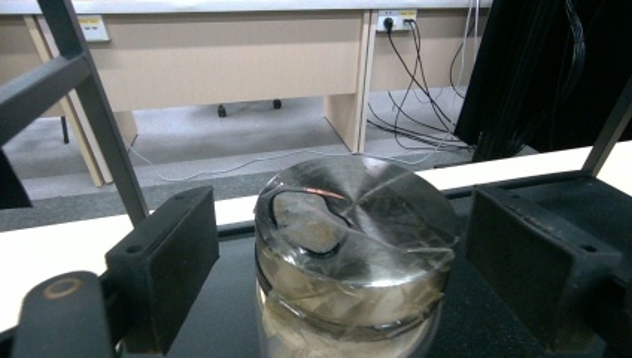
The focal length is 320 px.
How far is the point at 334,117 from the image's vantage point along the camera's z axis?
191.3 cm

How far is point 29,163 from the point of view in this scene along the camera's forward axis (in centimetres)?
156.6

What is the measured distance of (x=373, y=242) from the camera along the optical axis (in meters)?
0.07

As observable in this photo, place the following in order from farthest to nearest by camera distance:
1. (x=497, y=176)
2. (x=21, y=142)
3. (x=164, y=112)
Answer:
(x=164, y=112)
(x=21, y=142)
(x=497, y=176)

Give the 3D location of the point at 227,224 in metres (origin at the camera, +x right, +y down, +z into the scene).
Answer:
(-0.064, 0.033, 0.233)

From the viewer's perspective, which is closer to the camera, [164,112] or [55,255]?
[55,255]

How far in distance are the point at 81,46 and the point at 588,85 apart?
1.37 m

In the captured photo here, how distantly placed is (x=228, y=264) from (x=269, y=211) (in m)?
0.14

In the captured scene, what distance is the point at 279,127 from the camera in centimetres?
197.6

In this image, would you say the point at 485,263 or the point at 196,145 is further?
the point at 196,145

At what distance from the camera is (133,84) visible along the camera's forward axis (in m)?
1.25

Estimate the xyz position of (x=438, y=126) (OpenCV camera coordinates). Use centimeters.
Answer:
(73.2, -31.5, 191.5)

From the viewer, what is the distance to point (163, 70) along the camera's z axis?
1.25 metres

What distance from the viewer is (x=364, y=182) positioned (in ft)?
0.31

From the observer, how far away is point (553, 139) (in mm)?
1206

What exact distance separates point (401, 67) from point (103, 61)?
3.984 ft

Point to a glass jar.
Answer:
(355, 246)

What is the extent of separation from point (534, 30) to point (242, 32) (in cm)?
102.3
